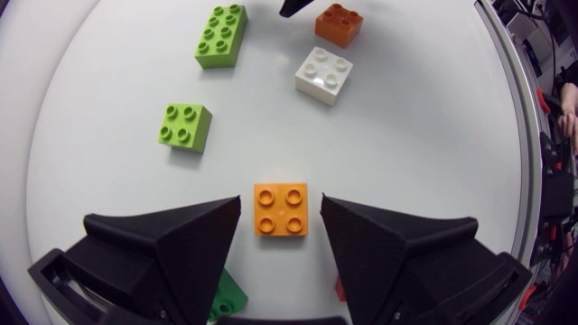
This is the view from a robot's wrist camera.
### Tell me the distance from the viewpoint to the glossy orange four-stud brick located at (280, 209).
Roughly 0.114 meters

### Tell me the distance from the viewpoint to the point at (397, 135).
Roughly 0.137 meters

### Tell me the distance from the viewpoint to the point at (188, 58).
Roughly 0.169 meters

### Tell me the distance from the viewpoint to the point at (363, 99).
Roughly 0.145 meters

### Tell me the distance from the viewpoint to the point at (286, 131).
Roughly 0.144 meters

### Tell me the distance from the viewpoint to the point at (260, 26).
Roughly 0.169 meters

